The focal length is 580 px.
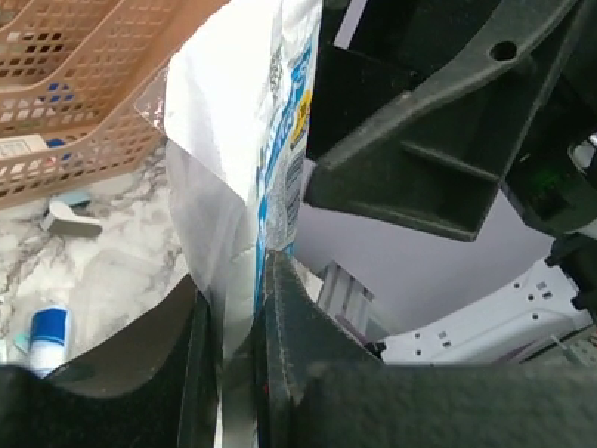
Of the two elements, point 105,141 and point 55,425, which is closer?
point 55,425

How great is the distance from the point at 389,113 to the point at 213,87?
8.0cm

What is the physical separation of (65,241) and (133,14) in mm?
259

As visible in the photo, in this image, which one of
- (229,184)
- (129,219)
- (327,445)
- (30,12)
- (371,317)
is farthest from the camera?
(371,317)

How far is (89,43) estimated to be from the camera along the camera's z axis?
1.970 feet

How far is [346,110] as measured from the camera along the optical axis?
0.237 m

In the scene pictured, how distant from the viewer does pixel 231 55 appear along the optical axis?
10.1 cm

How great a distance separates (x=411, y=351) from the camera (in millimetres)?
588

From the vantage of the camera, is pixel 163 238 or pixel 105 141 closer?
pixel 105 141

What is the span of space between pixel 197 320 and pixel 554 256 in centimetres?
51.4

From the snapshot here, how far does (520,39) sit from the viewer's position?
180mm

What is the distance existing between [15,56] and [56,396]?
28.82 inches

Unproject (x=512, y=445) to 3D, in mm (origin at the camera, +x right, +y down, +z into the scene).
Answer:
(12, 12, 33)

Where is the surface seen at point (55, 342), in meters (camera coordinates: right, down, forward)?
(-0.212, 0.103, 0.499)

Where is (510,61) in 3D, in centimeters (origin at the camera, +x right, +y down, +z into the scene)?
(6.5, -5.0, 17.9)

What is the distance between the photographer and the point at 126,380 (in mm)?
69

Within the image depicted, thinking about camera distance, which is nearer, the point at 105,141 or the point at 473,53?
the point at 473,53

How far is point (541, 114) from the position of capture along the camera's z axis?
30.3cm

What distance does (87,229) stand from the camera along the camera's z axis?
63.1cm

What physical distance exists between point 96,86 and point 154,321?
654 millimetres

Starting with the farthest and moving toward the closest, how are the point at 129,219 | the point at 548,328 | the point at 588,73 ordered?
the point at 129,219, the point at 548,328, the point at 588,73

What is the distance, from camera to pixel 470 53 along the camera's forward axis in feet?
0.599

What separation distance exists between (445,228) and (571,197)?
16.4 cm
